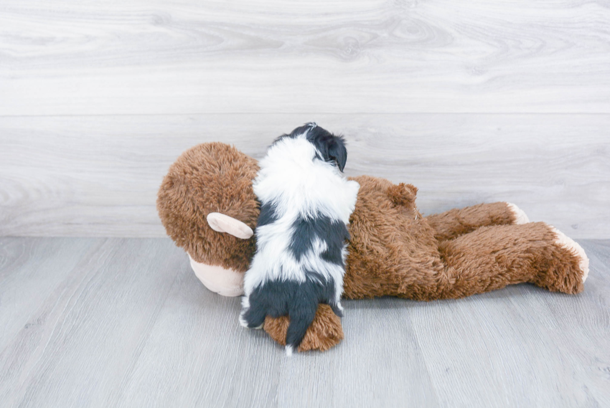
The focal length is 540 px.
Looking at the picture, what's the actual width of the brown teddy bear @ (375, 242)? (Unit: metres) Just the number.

0.196

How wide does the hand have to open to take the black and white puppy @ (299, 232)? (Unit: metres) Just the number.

0.098

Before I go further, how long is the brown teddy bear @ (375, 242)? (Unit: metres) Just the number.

0.501

